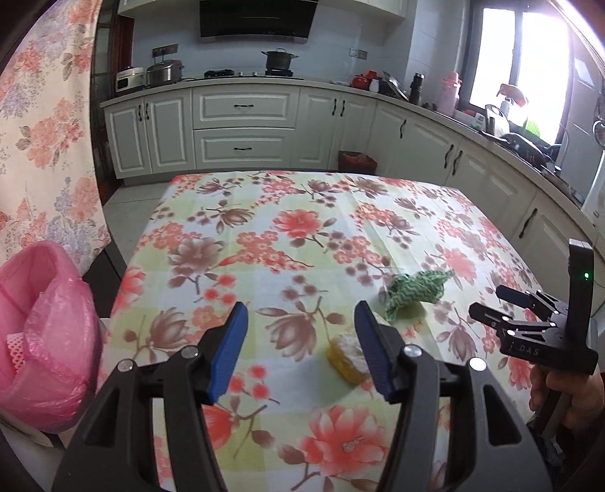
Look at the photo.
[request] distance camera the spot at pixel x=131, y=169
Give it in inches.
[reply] 56.7 in
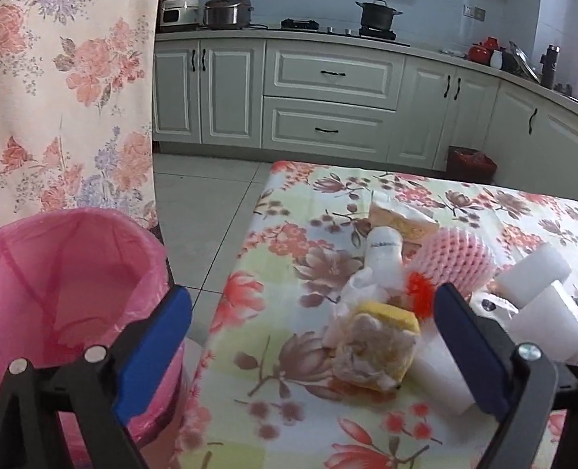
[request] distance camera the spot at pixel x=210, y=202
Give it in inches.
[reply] 60.7 in
